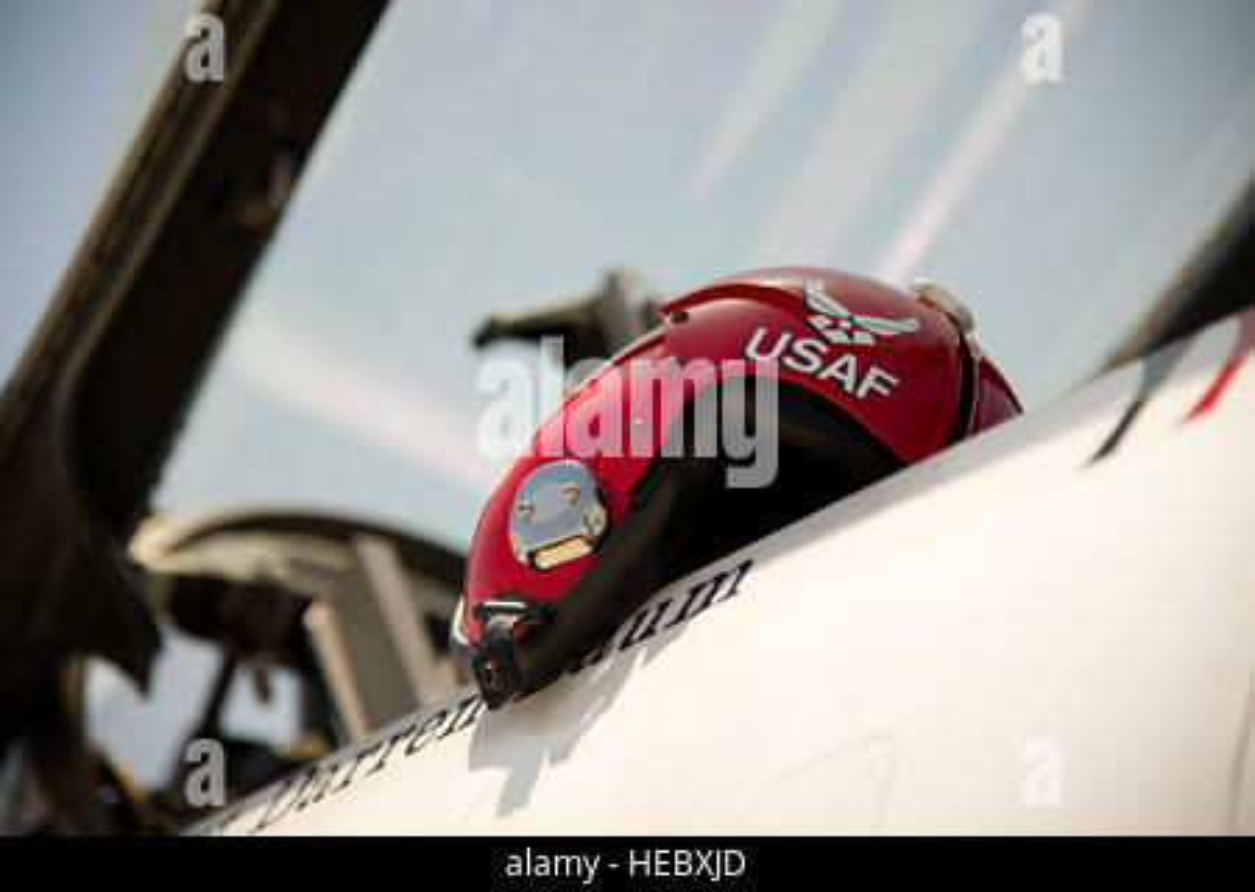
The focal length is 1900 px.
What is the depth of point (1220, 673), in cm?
57.2
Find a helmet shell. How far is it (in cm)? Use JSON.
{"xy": [729, 341], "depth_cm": 90.4}
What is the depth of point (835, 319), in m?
0.918
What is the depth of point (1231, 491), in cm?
59.8
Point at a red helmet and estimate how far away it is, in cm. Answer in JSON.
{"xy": [704, 486], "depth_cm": 85.6}
